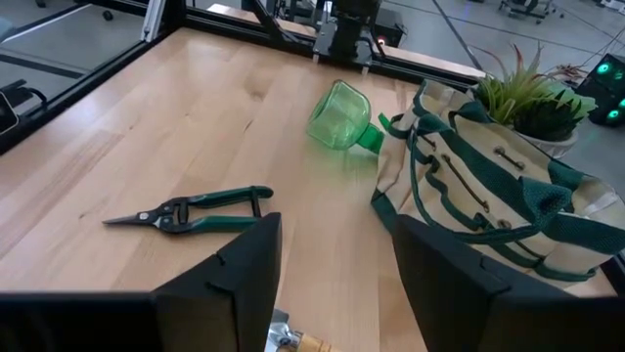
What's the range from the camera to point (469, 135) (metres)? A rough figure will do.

Looks like 0.27 m.

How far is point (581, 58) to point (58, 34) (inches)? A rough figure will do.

Best guess: 196 in.

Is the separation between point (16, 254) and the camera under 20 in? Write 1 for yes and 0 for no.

1

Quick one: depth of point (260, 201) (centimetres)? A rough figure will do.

Close to 36 cm.

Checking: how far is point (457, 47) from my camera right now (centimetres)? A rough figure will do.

341 cm.

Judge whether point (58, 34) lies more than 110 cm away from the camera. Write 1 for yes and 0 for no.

1

